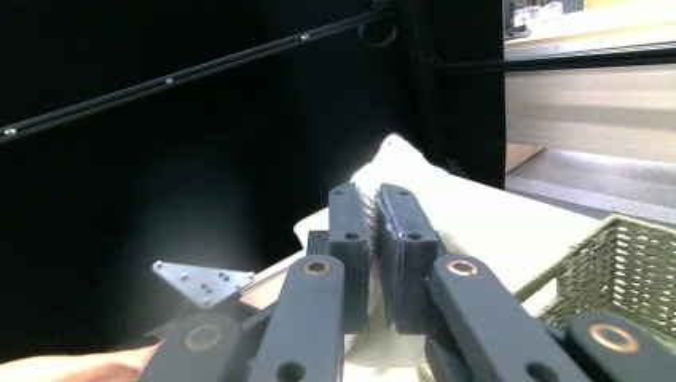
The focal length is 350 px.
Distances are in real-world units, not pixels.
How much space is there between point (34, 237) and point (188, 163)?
0.52 m

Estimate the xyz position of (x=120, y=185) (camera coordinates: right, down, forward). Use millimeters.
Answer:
(-734, -15, 1165)

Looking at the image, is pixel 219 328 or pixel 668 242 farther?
pixel 668 242

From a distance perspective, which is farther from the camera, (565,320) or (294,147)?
(294,147)

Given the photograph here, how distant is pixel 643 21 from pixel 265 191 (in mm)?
1411

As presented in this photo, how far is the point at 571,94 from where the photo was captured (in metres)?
1.41

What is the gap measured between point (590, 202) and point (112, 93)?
6.329 feet

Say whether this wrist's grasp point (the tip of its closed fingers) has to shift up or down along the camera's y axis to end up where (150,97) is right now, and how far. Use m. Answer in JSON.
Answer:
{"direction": "up", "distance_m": 0.313}

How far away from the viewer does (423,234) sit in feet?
0.26

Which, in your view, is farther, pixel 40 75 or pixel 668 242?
pixel 40 75

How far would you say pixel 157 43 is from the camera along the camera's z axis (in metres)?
1.12

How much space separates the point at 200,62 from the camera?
119.6 centimetres

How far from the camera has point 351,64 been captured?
1469 millimetres

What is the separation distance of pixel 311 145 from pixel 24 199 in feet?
3.19

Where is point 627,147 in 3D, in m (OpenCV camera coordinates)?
(1.119, -0.164, 1.324)

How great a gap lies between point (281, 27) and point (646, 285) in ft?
4.25

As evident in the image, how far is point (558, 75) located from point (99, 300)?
1.97 m

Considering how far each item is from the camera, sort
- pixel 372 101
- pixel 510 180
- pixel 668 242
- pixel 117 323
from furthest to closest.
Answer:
pixel 510 180, pixel 372 101, pixel 117 323, pixel 668 242

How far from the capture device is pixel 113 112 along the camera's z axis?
3.630 feet

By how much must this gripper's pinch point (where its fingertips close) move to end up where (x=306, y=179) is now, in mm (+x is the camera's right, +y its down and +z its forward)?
(-140, -53, 1392)

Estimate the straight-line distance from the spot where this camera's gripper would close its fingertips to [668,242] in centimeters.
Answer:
35.5

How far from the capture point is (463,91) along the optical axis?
143.1 centimetres

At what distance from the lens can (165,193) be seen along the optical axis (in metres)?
1.24

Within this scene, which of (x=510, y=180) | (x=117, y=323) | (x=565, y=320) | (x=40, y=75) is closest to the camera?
(x=565, y=320)

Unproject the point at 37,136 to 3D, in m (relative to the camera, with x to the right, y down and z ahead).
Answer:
(-0.900, -0.161, 1.031)

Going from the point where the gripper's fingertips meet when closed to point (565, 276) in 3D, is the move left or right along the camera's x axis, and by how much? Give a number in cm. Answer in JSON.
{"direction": "right", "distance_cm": 20.7}

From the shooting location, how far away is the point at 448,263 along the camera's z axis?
0.07m
